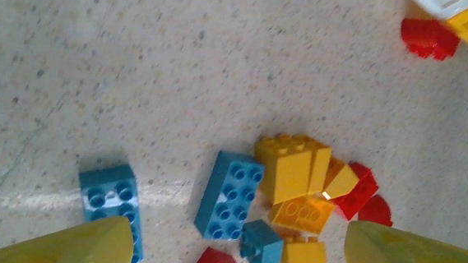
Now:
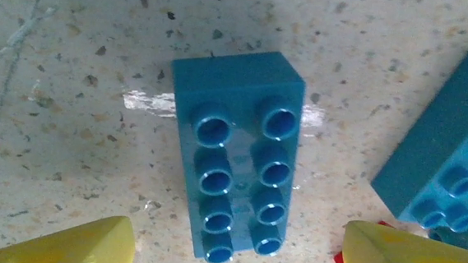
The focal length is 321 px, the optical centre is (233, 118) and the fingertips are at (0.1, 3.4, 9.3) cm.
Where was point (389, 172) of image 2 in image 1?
[199, 215]
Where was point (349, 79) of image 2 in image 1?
[165, 171]
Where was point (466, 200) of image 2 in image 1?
[234, 222]
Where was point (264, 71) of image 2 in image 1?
[120, 174]
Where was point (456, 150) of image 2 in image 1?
[218, 197]
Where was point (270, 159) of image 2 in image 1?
[124, 211]
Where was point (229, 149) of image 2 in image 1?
[105, 209]
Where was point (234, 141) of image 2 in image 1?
[107, 205]
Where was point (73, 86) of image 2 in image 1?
[28, 191]
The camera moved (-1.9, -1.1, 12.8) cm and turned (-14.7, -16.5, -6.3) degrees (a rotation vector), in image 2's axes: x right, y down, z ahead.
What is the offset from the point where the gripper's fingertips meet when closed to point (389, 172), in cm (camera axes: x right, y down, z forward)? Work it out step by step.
Match in image 1: (199, 215)
Lens distortion: small
Without the rotation = (199, 215) rotated by (14.7, 16.5, 6.3) degrees = (286, 131)
Parallax in x = 286 − 389 = -103 px
Pixels from centre = 286 − 233 = 53 px
Depth = (focal length × move right − pixels from centre × move ahead) / parallax = (321 × (-1.9) − 53 × 12.8) / (-103) = (-609.9 − 678.4) / (-103) = -1288.3 / (-103) = 12.5 cm
Right of the camera = (x − centre x) × depth / focal length = (389 − 233) × 12.5 / 321 = 6.1 cm
Down from the camera = (y − centre y) × depth / focal length = (172 − 118) × 12.5 / 321 = 2.1 cm
From the fingertips = (right, down, depth) − fingertips = (6.1, 2.1, 12.5) − (0.1, 3.4, 9.3) = (6.0, -1.3, 3.2) cm
Between the fingers? no
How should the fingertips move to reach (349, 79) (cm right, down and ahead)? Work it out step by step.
Match in image 1: (165, 171)
Lens distortion: small
Without the rotation = (165, 171) rotated by (14.7, 16.5, 6.3) degrees = (258, 85)
Parallax in x = 258 − 349 = -91 px
Pixels from centre = 258 − 233 = 25 px
Depth = (focal length × move right − pixels from centre × move ahead) / parallax = (321 × (-1.9) − 25 × 12.8) / (-91) = (-609.9 − 320) / (-91) = -929.9 / (-91) = 10.2 cm
Right of the camera = (x − centre x) × depth / focal length = (349 − 233) × 10.2 / 321 = 3.7 cm
Down from the camera = (y − centre y) × depth / focal length = (79 − 118) × 10.2 / 321 = -1.2 cm
From the fingertips = (right, down, depth) − fingertips = (3.7, -1.2, 10.2) − (0.1, 3.4, 9.3) = (3.6, -4.6, 0.9) cm
Between the fingers? no
